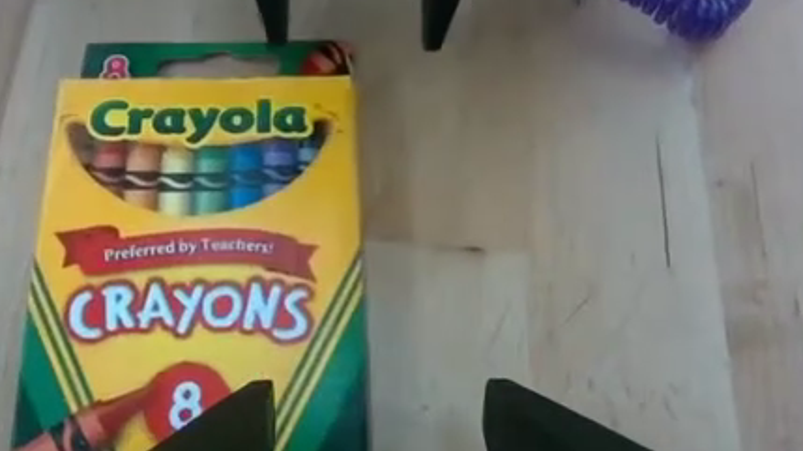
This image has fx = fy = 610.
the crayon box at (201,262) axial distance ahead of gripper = 28 mm
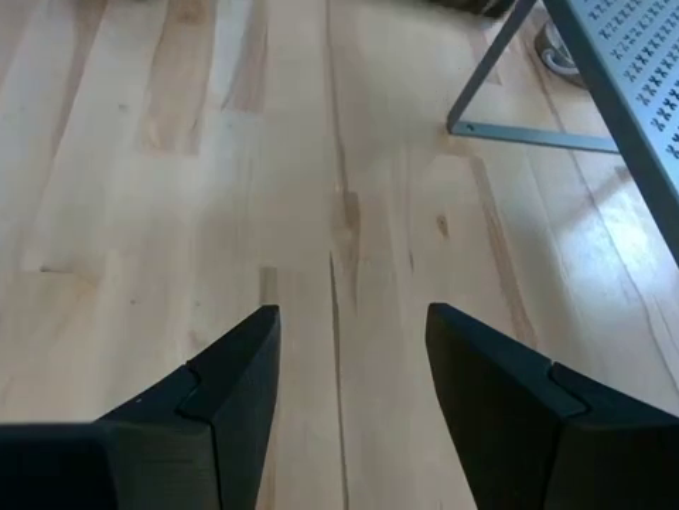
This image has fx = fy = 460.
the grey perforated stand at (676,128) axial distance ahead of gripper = 116 mm
